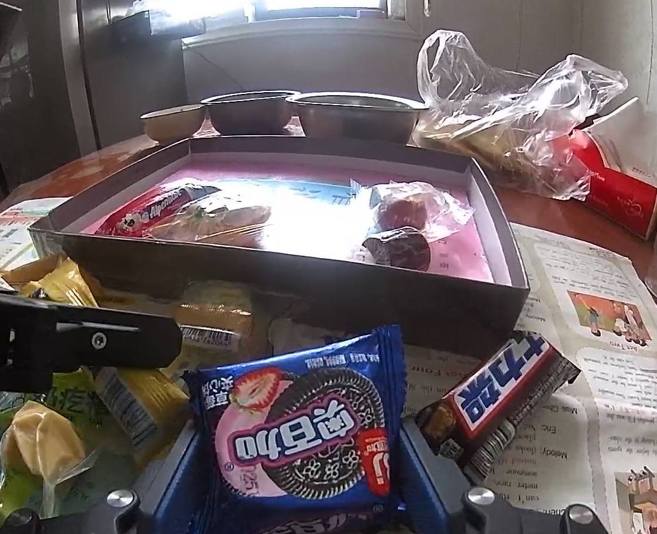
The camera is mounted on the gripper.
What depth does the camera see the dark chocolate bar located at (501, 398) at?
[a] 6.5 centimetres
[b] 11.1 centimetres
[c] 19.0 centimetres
b
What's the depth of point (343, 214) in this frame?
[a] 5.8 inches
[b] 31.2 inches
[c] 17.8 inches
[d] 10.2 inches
d
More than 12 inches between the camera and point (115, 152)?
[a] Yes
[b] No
a
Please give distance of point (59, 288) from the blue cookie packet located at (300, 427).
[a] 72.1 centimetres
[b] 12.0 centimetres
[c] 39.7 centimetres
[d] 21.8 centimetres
b
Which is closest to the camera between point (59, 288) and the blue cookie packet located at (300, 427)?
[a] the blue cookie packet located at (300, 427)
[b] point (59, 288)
a
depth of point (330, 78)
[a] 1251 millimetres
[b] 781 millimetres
a
